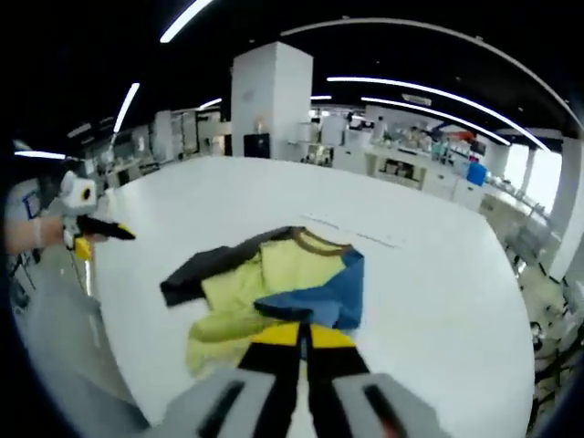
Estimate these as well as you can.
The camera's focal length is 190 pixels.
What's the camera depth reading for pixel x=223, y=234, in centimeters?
47
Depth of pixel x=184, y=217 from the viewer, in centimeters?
55
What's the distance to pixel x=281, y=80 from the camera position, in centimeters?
225
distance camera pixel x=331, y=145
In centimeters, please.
234
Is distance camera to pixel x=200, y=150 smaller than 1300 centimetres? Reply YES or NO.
YES
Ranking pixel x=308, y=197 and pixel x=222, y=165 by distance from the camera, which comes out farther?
pixel x=222, y=165
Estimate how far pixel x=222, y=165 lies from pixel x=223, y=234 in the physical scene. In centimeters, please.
96
